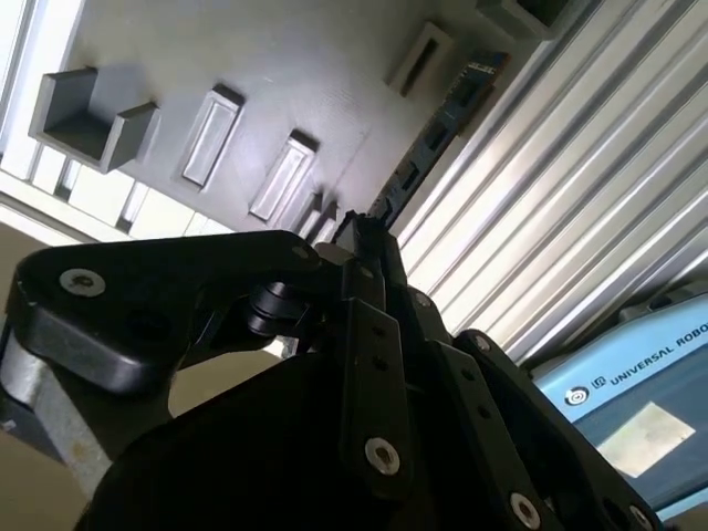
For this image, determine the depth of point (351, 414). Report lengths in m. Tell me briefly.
Point (351, 414) sits about 0.066 m away.
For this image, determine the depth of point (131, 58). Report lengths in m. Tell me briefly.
Point (131, 58) sits about 0.230 m away.
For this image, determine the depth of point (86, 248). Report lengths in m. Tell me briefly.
Point (86, 248) sits about 0.077 m away.
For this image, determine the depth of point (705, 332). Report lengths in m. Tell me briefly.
Point (705, 332) sits about 0.287 m away.
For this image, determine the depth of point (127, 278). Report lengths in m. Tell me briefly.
Point (127, 278) sits about 0.076 m away.
